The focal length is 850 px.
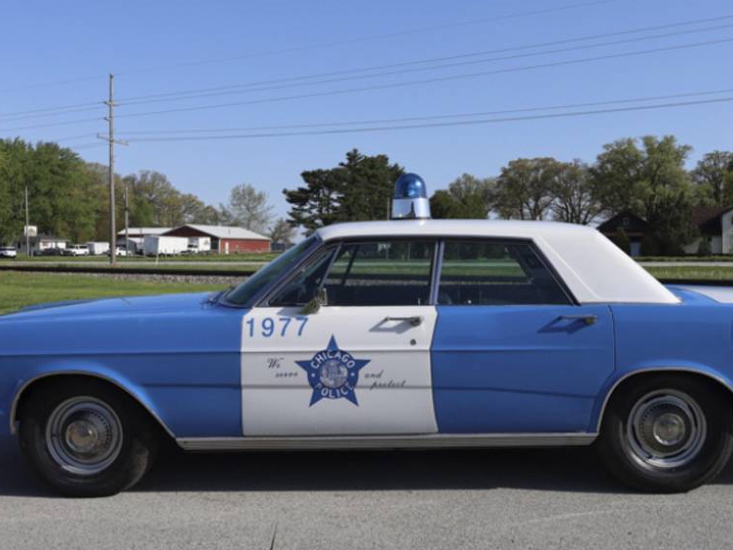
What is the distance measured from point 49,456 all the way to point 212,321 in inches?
44.5

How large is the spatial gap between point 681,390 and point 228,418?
2.39m

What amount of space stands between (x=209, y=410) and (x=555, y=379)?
5.94 feet

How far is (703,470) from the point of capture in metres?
4.44

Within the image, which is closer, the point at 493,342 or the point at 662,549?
the point at 662,549

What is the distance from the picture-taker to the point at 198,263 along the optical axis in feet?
177

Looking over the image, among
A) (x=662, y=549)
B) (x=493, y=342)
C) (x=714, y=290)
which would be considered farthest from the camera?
(x=714, y=290)

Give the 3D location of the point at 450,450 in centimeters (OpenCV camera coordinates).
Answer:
(55, 113, 552)

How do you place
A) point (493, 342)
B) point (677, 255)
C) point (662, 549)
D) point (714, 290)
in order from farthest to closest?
point (677, 255)
point (714, 290)
point (493, 342)
point (662, 549)

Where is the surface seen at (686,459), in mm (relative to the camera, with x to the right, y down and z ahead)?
(1710, 987, 4487)

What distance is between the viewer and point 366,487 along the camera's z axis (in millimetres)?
4811

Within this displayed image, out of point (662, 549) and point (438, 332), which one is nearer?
point (662, 549)

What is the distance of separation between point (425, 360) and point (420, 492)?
0.79 meters

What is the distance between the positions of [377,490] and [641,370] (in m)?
1.58

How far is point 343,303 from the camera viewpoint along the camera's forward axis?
4615 millimetres

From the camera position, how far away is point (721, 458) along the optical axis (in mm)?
4430

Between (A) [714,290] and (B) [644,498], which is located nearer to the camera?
(B) [644,498]

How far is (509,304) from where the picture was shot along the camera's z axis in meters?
4.56

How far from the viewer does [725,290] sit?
549 cm

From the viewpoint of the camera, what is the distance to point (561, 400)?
443cm

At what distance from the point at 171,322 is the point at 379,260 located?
1.16 meters

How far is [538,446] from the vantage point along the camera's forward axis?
180 inches

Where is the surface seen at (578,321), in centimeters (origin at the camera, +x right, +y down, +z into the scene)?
(111, 24, 444)
